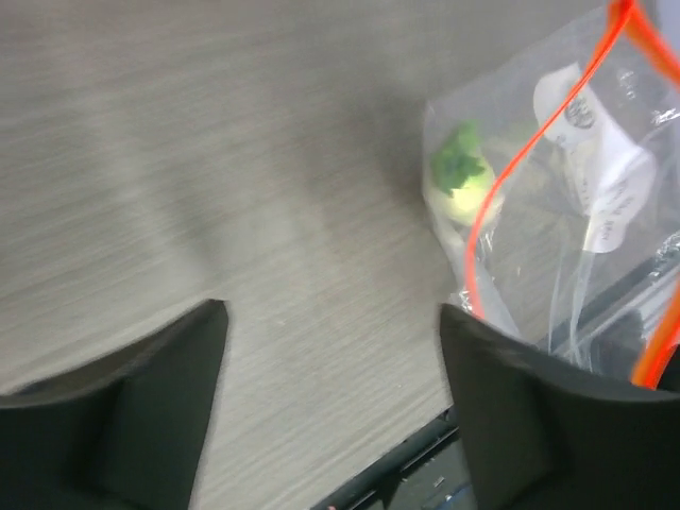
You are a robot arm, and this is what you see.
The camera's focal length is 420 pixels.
Of the two, the spot at (424, 443) and the spot at (50, 292), the one nearest the camera is the spot at (50, 292).
The spot at (152, 43) and the spot at (424, 443) sit about 44.7 cm from each other.
In this photo, of the spot at (152, 43) and the spot at (568, 215), the more distant one is the spot at (568, 215).
The segment joining the spot at (568, 215) and the spot at (369, 294) has a length of 29.4 cm.
Of the spot at (106, 242) and the spot at (369, 294), the one sitting further away is the spot at (369, 294).
